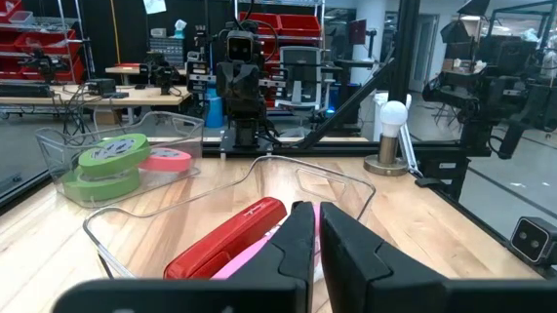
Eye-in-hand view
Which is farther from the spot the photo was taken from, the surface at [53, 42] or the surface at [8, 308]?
the surface at [53, 42]
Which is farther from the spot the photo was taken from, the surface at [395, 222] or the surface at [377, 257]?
the surface at [395, 222]
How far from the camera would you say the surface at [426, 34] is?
4.23 m
